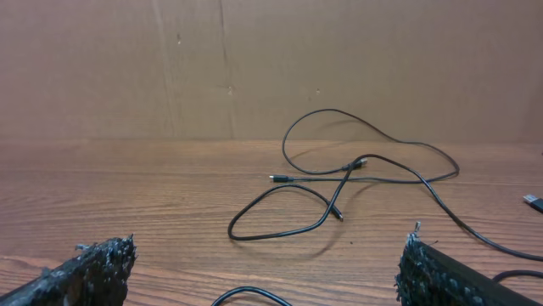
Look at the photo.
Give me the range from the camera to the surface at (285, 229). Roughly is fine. Depth: 369 millimeters.
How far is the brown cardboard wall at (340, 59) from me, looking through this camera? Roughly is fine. Close to 555 millimeters.
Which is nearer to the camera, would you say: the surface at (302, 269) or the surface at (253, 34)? The surface at (302, 269) is the nearer one.
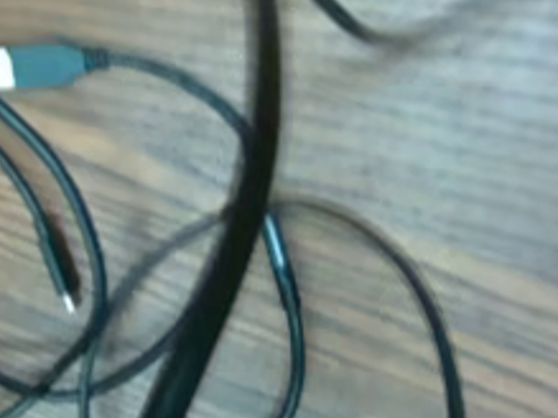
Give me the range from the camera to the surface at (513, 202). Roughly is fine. Depth: 299 millimeters.
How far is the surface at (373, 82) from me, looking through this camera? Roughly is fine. Close to 298 millimeters.
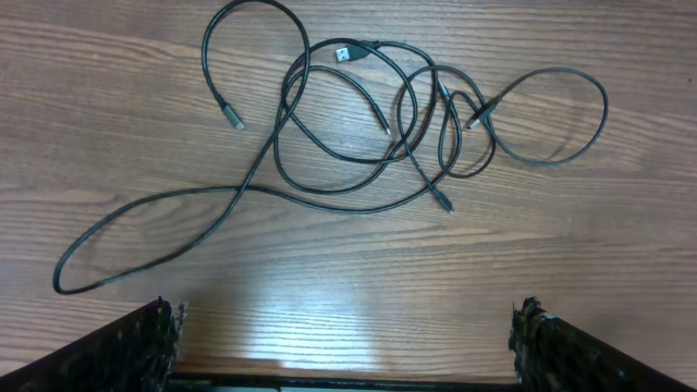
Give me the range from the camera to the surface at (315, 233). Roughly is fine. Depth: 405 millimeters.
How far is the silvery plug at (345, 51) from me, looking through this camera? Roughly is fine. Close to 368 millimeters.
